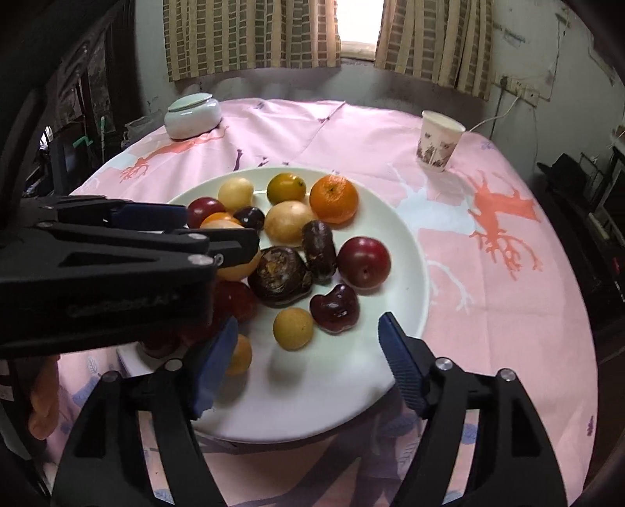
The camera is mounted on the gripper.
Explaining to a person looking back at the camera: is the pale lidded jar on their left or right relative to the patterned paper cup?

Right

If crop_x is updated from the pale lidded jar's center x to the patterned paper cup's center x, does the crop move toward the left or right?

Right

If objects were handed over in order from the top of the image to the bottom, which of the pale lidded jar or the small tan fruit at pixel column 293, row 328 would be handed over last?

The small tan fruit

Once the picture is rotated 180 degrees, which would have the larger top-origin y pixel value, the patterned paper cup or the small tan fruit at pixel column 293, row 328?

The patterned paper cup

